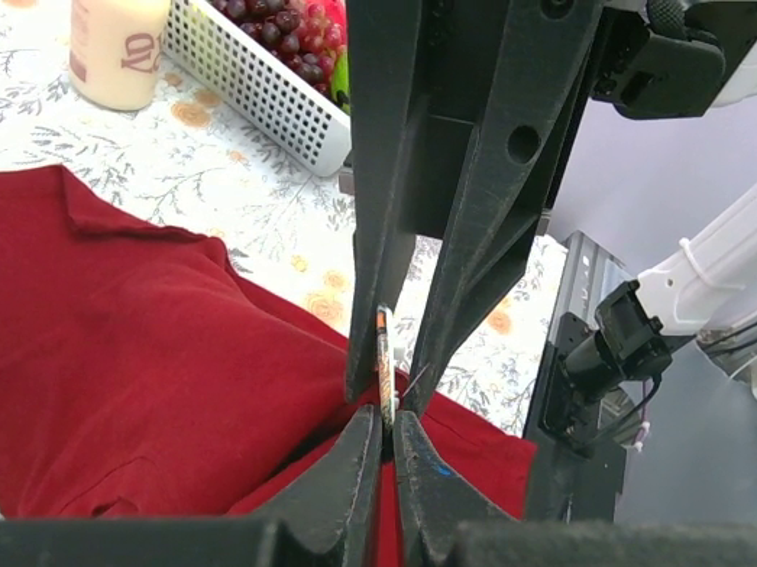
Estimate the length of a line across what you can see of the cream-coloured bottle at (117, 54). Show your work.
Actual size ≈ 7.6 cm
Edges: (71, 52), (158, 56)
Apparent size = √((158 − 71)² + (56 − 52)²) = 87 px
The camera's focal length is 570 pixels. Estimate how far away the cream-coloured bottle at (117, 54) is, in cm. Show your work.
Distance = focal length × actual size / apparent size = 570 × 7.6 / 87 = 49.8 cm
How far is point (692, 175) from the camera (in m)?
0.76
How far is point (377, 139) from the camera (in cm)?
15.4
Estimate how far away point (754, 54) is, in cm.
26.5
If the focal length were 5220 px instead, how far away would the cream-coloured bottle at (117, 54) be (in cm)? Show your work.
Distance = focal length × actual size / apparent size = 5220 × 7.6 / 87 = 456.0 cm
